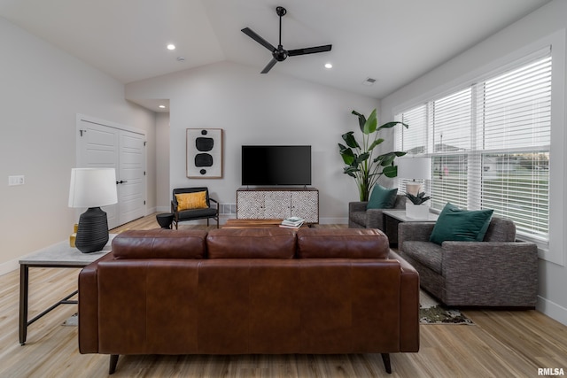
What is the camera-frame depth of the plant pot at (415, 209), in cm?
341.8
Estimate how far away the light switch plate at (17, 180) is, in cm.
325.4
